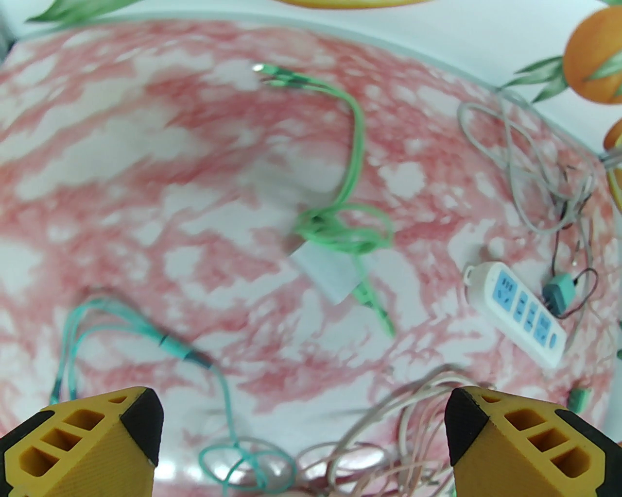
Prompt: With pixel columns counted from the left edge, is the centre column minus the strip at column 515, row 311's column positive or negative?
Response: negative

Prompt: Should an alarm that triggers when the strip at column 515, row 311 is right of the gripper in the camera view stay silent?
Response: no

